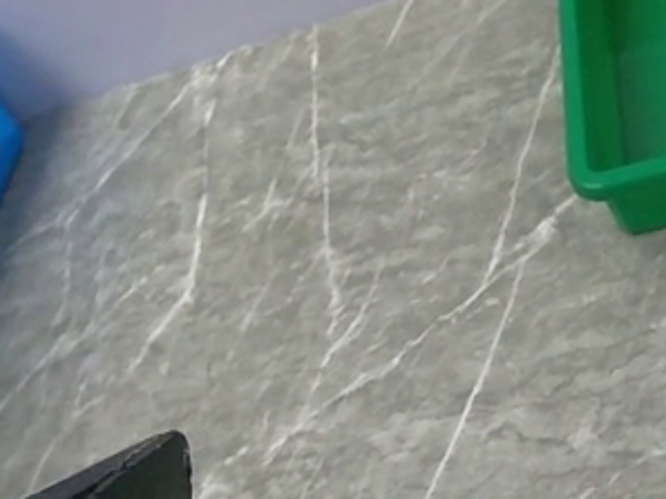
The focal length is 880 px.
Between point (298, 430) and point (664, 444), which is further from where the shot was taken?
point (298, 430)
How far from the camera would you say point (434, 97) is? I need it in millimetres. Roughly is fine.
635
How far does point (474, 471) sit from point (664, 444)? I need it in millimetres. Roughly is fine.
99
distance camera point (508, 36)
I need it in millimetres. Roughly is fine.
634
In three-dimensional space, how far apart are point (226, 195) and point (434, 97)? I need it in millimetres. Roughly is fine.
173
Which one is deeper in the image, point (474, 471) or point (226, 195)?
point (226, 195)
